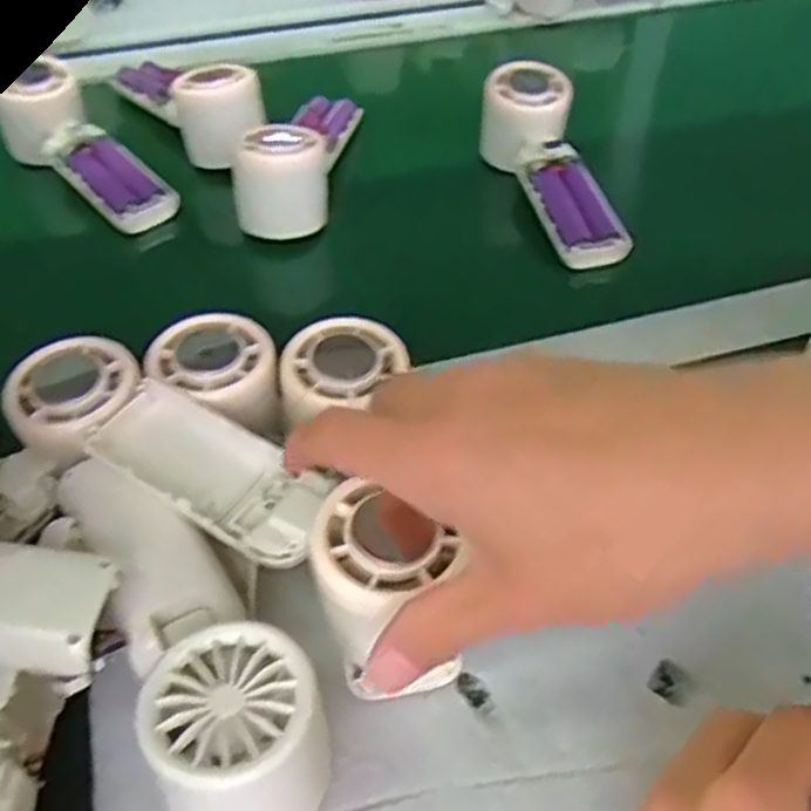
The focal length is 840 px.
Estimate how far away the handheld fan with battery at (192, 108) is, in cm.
61.2
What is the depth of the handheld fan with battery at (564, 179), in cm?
55.4
